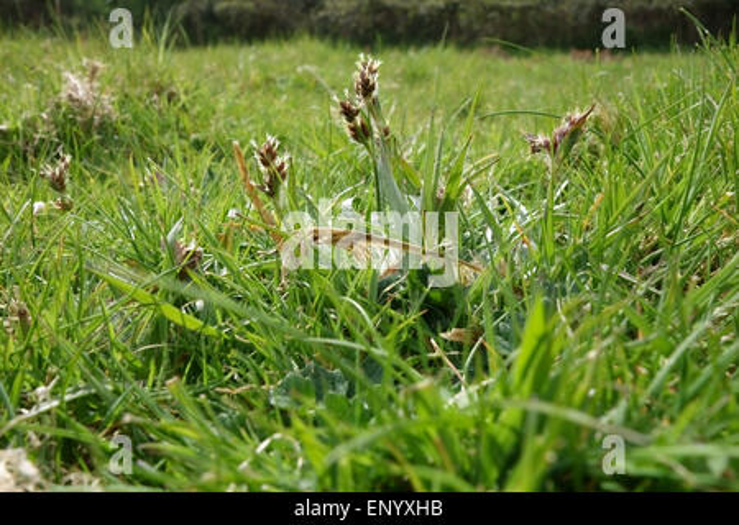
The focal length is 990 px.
Taking depth into account, what's the distance between the woodrush flower head located at (559, 133) and the brown seed head located at (271, 166)?
A. 8 cm
B. 15 cm
C. 11 cm
D. 5 cm
Answer: A. 8 cm
Camera distance of the woodrush flower head located at (559, 133)?
A. 26 cm
B. 13 cm
Answer: A. 26 cm
Sanity check: how long is the woodrush flower head located at (559, 133) really, in centimetres? A rough figure will do.
Answer: 2 cm
What's the depth of the brown seed head located at (271, 166) in this frame?
A. 26 cm
B. 13 cm
Answer: A. 26 cm
